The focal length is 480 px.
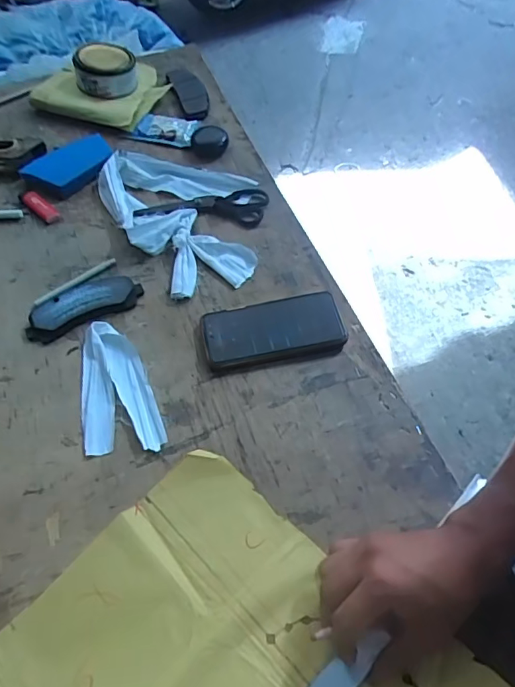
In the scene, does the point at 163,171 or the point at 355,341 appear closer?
the point at 355,341

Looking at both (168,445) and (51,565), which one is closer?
(51,565)

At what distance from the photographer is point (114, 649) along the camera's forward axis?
403 millimetres

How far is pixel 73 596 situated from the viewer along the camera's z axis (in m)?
0.425

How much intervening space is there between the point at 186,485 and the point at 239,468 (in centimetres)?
5.6

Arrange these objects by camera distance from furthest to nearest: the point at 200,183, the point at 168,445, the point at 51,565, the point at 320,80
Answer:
1. the point at 320,80
2. the point at 200,183
3. the point at 168,445
4. the point at 51,565

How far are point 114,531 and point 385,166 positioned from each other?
6.821 feet

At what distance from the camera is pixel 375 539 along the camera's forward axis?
0.383 m

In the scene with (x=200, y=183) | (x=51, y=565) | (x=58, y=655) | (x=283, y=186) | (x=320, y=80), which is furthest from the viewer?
(x=320, y=80)

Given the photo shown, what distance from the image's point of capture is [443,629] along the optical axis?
1.232ft

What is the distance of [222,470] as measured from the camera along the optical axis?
486 mm

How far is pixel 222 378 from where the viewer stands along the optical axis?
55.3 cm

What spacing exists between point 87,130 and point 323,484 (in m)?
0.705

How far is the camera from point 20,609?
1.400 ft

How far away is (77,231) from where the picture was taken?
2.293ft

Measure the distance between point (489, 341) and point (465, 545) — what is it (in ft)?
4.617

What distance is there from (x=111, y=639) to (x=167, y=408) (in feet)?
0.720

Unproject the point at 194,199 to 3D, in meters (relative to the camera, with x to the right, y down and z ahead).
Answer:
(-0.095, -0.216, 0.719)

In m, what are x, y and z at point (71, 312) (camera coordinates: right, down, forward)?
(-0.232, -0.039, 0.601)

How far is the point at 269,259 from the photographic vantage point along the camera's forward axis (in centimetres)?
65.4

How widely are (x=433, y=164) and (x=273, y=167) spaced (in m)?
0.707

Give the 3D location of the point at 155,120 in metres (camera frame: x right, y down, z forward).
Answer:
(-0.173, -0.377, 0.810)

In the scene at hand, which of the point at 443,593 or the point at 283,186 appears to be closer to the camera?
the point at 443,593
